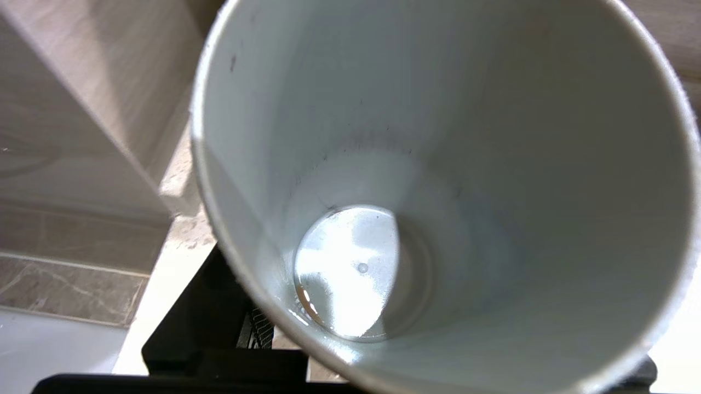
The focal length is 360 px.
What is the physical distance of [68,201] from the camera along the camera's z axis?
0.302m

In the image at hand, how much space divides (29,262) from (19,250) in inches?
1.07

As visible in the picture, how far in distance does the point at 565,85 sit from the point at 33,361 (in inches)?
24.82

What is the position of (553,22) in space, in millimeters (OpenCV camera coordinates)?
(38, -33, 67)

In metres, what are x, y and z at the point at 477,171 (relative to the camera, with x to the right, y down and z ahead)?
(0.037, -0.008, 0.104)

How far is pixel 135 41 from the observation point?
218mm

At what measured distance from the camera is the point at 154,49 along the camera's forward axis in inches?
9.50

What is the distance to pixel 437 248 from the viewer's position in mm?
131

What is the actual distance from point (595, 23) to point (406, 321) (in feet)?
0.351

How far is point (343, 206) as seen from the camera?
146mm

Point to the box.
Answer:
(208, 328)

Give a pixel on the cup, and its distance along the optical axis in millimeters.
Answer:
[437, 164], 116 millimeters

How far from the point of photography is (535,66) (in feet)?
0.243

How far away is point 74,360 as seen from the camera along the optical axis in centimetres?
45.2

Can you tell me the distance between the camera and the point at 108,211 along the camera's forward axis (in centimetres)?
30.6

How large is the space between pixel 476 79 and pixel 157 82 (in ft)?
0.781

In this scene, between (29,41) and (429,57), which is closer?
(429,57)
